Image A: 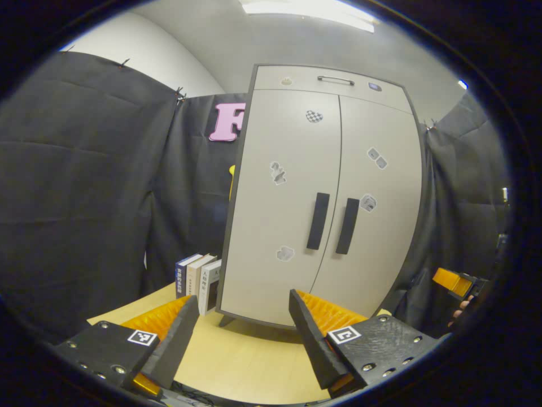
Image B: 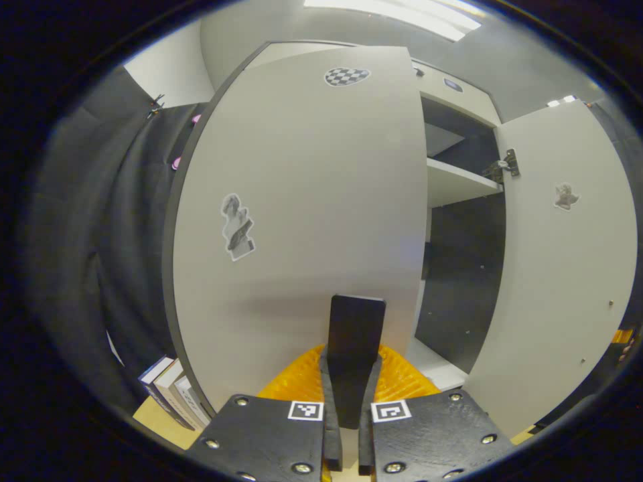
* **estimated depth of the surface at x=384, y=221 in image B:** 7.2in
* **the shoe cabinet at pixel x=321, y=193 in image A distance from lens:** 16.2in
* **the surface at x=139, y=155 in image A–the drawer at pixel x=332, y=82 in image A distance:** 44.0in
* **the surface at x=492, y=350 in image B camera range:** 9.9in
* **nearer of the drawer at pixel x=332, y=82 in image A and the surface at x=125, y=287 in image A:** The drawer at pixel x=332, y=82 in image A
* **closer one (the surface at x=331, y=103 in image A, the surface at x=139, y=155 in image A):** The surface at x=331, y=103 in image A
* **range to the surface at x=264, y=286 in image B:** 6.5in
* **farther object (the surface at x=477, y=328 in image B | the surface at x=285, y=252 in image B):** The surface at x=477, y=328 in image B
